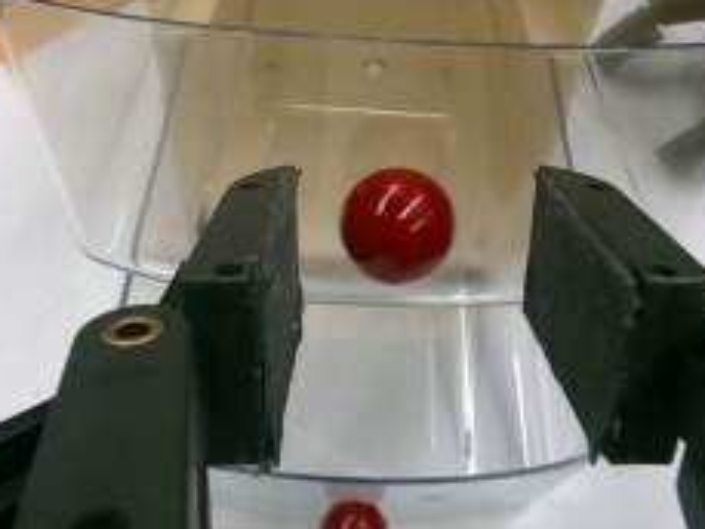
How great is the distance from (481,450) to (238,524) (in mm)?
79

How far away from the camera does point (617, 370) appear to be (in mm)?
82

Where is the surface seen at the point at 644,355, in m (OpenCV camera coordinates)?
(0.035, 0.011, 0.079)

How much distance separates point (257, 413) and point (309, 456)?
0.447ft

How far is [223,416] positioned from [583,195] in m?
0.060

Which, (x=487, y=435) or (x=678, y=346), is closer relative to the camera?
(x=678, y=346)

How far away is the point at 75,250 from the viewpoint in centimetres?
27.4

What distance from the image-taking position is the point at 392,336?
0.814ft

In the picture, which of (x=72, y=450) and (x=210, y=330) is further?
(x=210, y=330)

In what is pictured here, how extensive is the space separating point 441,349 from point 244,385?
169 mm

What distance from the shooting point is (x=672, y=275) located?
3.06 inches

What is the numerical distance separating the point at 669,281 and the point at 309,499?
0.494 ft

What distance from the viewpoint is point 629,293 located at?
0.077m

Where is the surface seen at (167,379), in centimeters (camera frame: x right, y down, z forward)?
(-1.8, 1.2, 6.8)

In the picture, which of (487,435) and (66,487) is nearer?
(66,487)

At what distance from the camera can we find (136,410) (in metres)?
0.064

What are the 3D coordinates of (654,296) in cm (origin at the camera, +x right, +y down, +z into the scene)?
(3.5, 0.4, 7.6)

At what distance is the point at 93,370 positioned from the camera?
0.228ft

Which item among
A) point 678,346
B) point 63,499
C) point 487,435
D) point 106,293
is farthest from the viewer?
point 106,293

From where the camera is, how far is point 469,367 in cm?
24.0

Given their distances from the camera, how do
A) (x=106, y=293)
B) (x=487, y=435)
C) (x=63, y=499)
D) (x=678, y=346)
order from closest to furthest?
(x=63, y=499), (x=678, y=346), (x=487, y=435), (x=106, y=293)

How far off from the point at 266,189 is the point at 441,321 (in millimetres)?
161

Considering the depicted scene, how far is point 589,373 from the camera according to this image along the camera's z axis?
9.0cm
